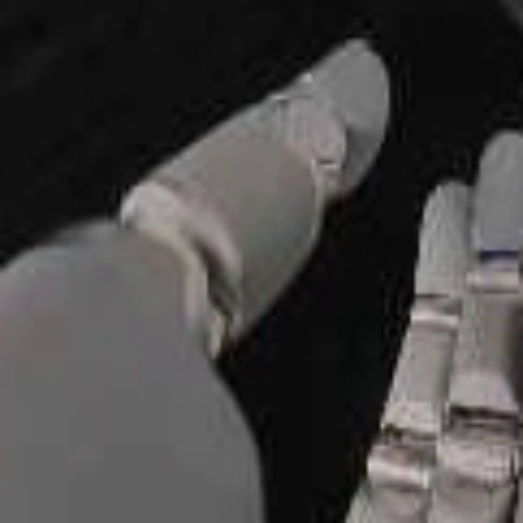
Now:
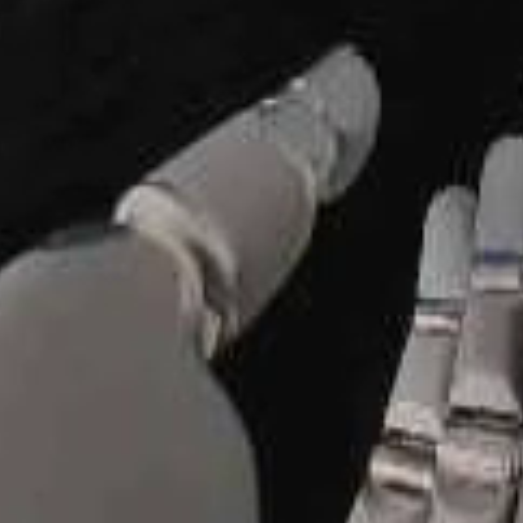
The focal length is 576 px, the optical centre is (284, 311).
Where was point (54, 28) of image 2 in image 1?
[64, 82]
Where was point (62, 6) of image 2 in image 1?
[72, 60]
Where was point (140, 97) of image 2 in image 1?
[149, 153]
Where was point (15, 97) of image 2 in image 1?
[25, 149]
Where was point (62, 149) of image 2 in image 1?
[72, 202]
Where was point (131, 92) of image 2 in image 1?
[140, 148]
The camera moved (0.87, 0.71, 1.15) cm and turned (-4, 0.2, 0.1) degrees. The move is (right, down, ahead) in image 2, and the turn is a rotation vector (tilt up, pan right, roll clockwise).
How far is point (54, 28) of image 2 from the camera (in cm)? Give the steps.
In image 1: (64, 82)
Lens distortion: too large to triangulate
Depth ~ 108.7 cm
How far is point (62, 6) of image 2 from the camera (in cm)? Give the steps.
In image 1: (72, 60)
Lens distortion: too large to triangulate
Depth ~ 110.4 cm
